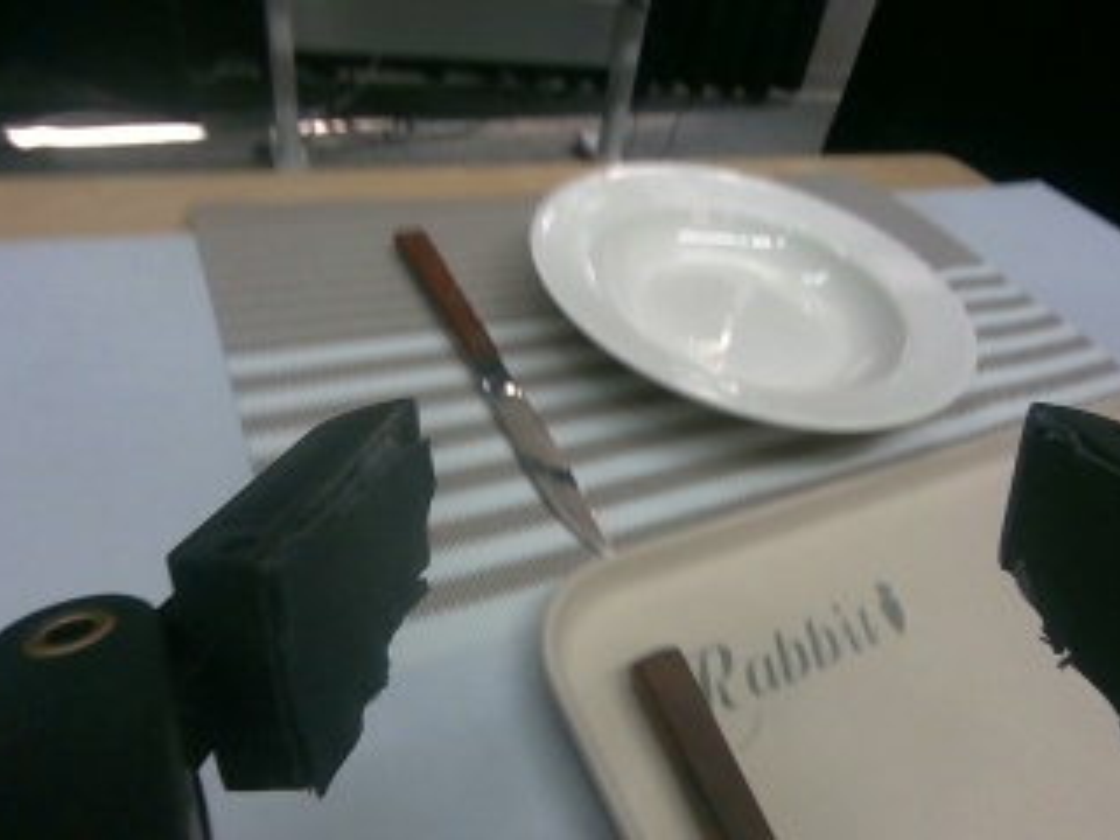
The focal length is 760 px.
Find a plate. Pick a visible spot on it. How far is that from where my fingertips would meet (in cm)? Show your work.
Where the fingertips would meet: pixel (712, 471), depth ~ 11.4 cm
Plate: pixel (754, 292), depth ~ 39.9 cm
Ahead = object depth - fingertip depth = 39.9 - 11.4 = 28.5 cm
Right of the fingertips ~ 4.6 cm
Down from the fingertips ~ -7.5 cm
Straight-line distance = sqrt(ahead**2 + right**2 + down**2) = sqrt(28.5**2 + 4.6**2 + (-7.5)**2) = 29.8 cm
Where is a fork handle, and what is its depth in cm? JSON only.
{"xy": [701, 743], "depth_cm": 20.6}
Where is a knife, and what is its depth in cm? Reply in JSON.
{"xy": [502, 383], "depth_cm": 30.7}
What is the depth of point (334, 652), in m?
0.071
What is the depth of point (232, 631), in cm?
6.2
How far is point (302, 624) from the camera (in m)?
0.065
